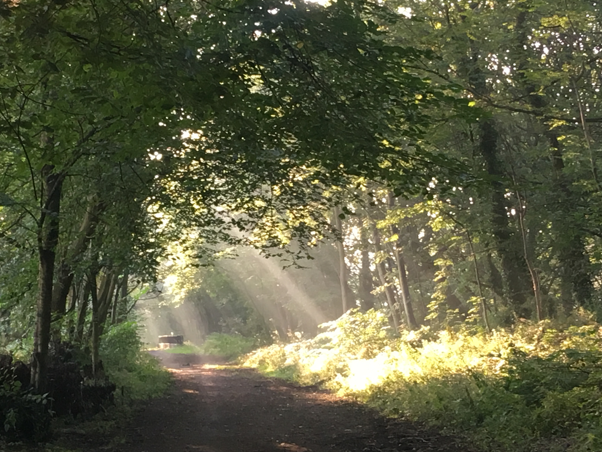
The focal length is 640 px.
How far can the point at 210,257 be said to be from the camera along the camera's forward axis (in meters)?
18.0

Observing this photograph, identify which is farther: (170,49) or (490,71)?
(490,71)

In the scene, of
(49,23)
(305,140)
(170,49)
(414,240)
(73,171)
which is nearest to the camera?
(49,23)

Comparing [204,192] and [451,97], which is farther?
[204,192]

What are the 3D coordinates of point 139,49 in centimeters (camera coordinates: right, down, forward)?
(-140, -153, 552)

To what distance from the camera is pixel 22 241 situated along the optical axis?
1336 centimetres

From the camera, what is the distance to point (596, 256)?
1432 cm

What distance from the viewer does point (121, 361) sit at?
21867 mm

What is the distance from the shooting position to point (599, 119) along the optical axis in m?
10.2

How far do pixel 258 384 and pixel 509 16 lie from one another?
52.0ft

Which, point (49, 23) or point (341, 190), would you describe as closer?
point (49, 23)

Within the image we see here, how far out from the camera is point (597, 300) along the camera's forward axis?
20.1 m

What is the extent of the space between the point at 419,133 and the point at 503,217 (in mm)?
10002

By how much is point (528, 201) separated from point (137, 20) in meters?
12.5

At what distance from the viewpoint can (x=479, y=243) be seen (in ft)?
68.0

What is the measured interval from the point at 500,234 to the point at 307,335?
30.2 metres

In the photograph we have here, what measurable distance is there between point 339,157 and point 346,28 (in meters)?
1.59

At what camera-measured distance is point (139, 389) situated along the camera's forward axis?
19.3m

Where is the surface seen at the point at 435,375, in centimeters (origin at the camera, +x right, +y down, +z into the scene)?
(289, 323, 1399)

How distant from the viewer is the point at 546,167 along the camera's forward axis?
64.5 ft

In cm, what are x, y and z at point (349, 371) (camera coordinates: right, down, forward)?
(155, 470, 2085)

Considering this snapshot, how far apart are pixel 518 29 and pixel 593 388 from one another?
30.3ft

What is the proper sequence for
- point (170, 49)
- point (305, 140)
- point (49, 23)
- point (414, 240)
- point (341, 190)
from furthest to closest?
point (414, 240) > point (341, 190) > point (305, 140) > point (170, 49) > point (49, 23)
